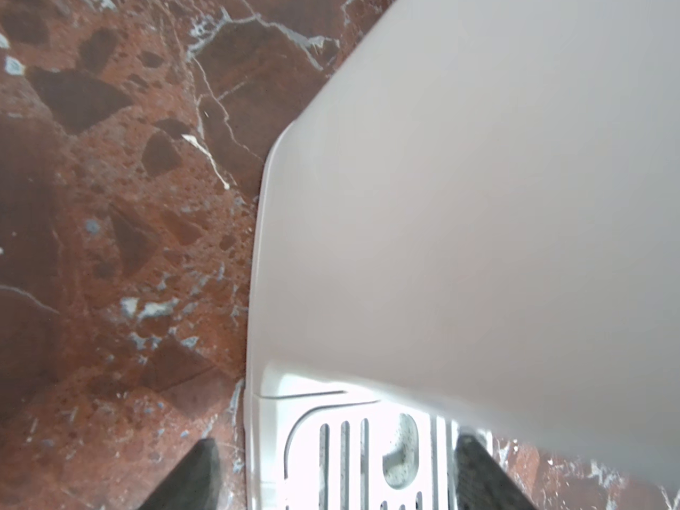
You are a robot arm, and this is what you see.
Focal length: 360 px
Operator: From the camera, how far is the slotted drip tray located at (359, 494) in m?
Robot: 0.15 metres
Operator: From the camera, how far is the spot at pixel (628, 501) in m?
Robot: 0.27 metres
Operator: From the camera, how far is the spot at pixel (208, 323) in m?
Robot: 0.15 metres
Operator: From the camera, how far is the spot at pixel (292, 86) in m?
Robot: 0.18 metres
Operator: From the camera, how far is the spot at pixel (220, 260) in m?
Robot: 0.15 metres
